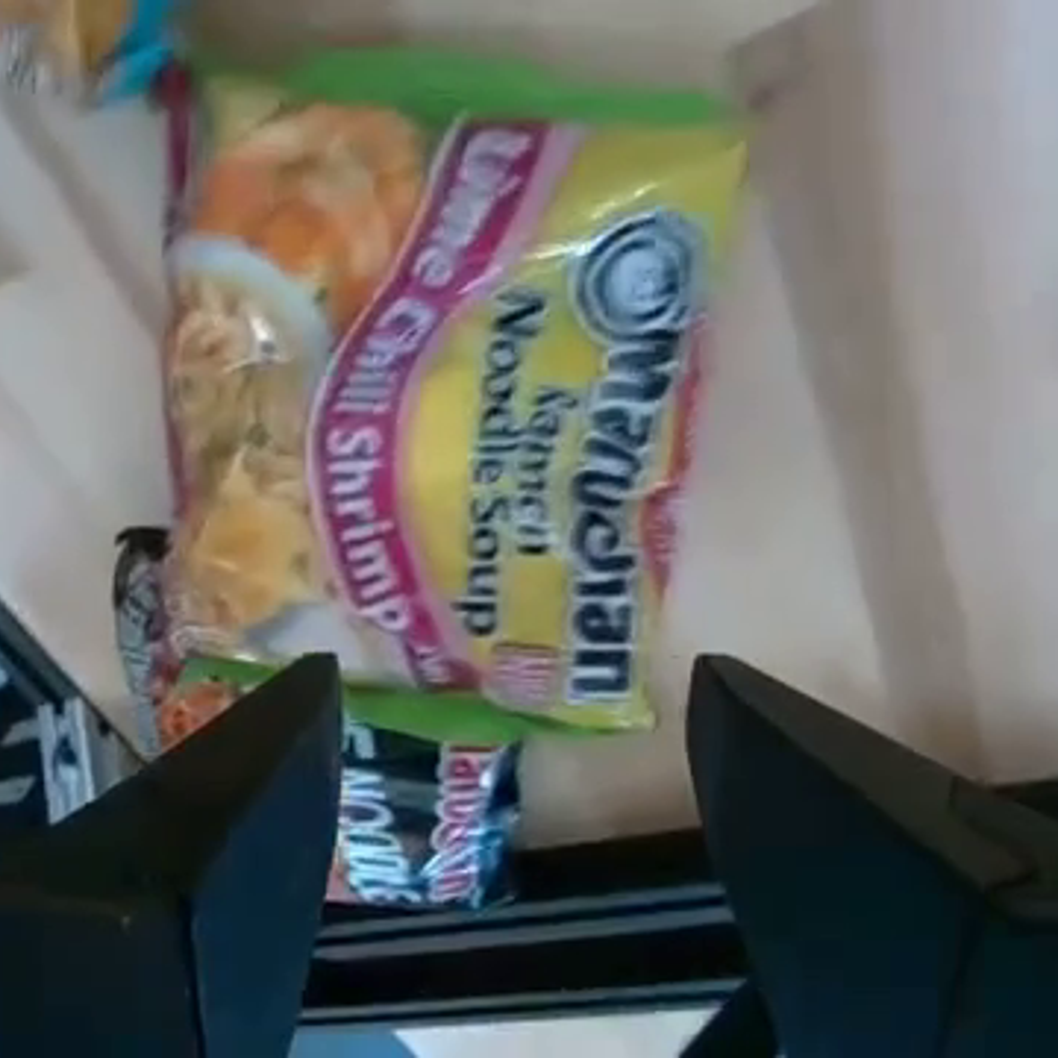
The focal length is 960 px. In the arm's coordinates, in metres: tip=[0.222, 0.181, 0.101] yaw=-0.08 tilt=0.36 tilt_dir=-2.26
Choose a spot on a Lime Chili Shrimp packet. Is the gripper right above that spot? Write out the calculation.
Lime Chili Shrimp packet: pixel (436, 412)
Spot straight below the gripper: (588, 391)
Gap right in the picture ≈ -0.026 m
Gap up in the picture ≈ -0.004 m
Picture right, in the arm's axes = (cos(yaw), sin(yaw)) = (cos(-0.08), sin(-0.08)) = (0.997, -0.080)
Picture up, in the arm's axes = (-sin(yaw), cos(yaw)) = (0.080, 0.997)
Move = gap right * picture right + gap up * picture up = -0.026 * (0.997, -0.080) + (-0.004) * (0.080, 0.997) = (-0.026, -0.002) m
Goal = tip + move = (0.222, 0.181) + (-0.026, -0.002) = (0.196, 0.179) m
Length of the move = sqrt((-0.026)^2 + (-0.002)^2) = 0.026 m
Lined up (within 0.02 m)? 0.026 >= 0.02, so no
